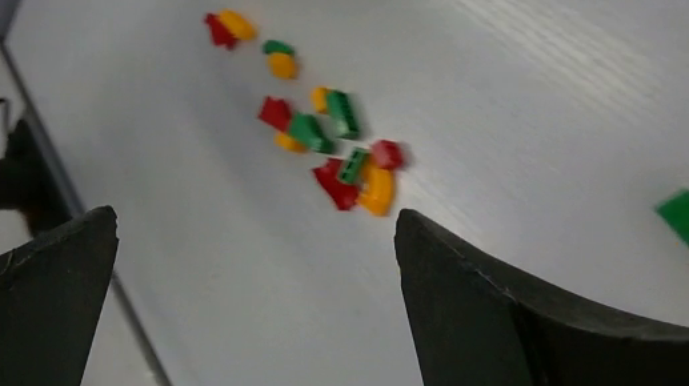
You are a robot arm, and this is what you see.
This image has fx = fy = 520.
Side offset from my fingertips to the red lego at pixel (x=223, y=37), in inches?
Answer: left 1.5
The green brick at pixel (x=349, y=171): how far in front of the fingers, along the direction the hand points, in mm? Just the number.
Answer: 122
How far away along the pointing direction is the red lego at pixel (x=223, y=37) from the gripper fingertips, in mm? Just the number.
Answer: 271
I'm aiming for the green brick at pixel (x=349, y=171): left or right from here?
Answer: right
